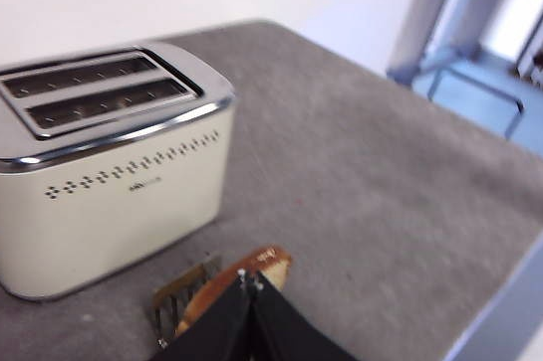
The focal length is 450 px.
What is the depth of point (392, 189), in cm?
66.9
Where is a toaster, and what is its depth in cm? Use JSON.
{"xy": [89, 157], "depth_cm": 35.2}
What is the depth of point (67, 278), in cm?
42.1
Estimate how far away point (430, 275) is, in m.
0.546
